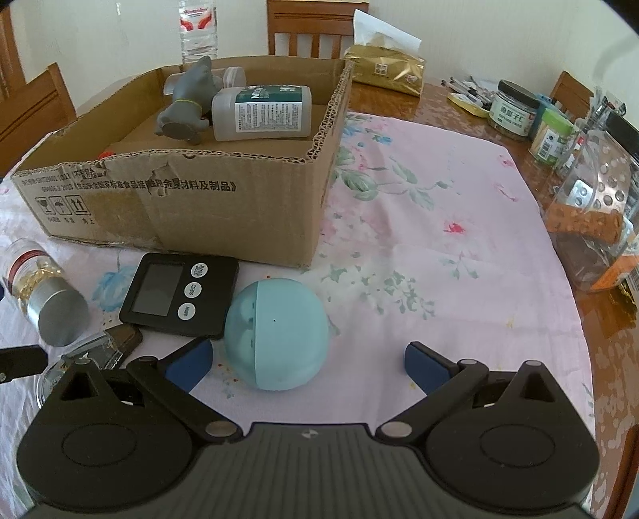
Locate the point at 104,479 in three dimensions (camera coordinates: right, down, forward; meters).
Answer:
(-0.037, 0.036, 0.034)

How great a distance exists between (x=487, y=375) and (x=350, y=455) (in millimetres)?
55

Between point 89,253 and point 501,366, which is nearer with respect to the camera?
point 501,366

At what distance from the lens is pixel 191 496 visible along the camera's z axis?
3.6 centimetres

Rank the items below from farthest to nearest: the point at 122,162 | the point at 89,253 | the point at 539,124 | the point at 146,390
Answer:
the point at 539,124 > the point at 89,253 > the point at 122,162 > the point at 146,390

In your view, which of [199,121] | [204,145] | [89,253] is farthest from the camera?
[204,145]

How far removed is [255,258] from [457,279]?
0.129 metres

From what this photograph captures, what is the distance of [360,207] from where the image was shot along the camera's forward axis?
215mm

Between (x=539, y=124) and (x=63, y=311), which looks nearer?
(x=63, y=311)

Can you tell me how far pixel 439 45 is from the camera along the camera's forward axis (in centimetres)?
84.8

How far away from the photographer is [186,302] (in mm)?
156

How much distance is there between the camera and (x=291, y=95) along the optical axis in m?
0.211

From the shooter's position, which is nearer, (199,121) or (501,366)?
(501,366)

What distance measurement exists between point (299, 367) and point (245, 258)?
0.247 feet

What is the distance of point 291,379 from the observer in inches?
5.03

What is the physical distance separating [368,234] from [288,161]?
0.096m

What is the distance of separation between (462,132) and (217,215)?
339 millimetres

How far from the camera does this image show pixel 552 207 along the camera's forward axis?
20.9cm

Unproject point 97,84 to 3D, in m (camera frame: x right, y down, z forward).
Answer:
(-1.140, -1.019, 1.040)

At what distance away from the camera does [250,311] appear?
0.141 metres

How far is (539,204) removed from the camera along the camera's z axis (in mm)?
238

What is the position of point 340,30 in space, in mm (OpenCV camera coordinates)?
(115, -913, 829)

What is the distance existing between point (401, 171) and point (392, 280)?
0.123 meters
